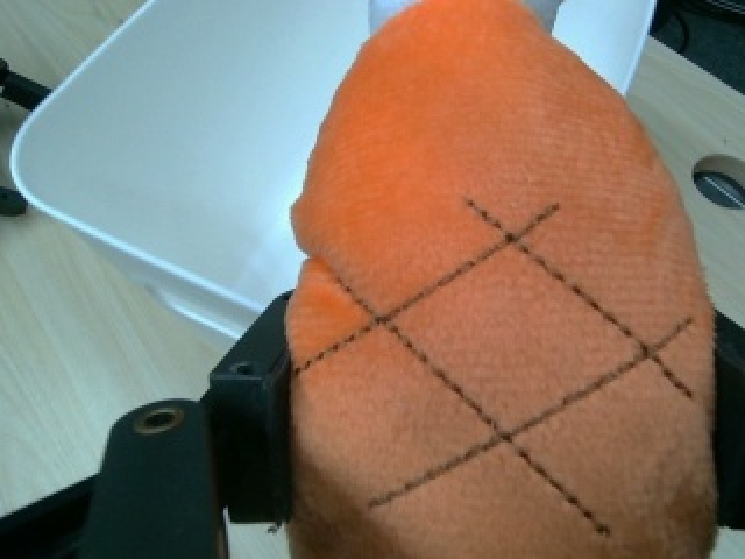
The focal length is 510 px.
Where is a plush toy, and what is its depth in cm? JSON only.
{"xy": [501, 303], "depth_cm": 6.7}
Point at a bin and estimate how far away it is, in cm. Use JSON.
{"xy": [192, 140], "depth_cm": 24.9}
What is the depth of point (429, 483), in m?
0.065
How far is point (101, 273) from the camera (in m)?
0.319
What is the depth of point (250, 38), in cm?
26.2
